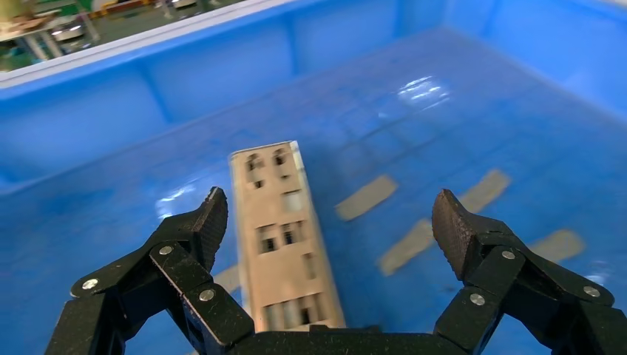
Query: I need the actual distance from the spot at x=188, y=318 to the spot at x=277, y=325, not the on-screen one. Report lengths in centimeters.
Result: 7.7 cm.
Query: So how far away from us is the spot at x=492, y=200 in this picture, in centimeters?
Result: 22.7 cm.
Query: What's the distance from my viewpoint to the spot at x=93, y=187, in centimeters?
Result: 24.6 cm.
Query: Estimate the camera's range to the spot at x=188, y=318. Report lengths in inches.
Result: 3.5 in.
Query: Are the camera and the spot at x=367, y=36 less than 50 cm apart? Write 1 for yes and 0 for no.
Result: 1
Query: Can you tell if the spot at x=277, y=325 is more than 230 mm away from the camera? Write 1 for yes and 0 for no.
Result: 0
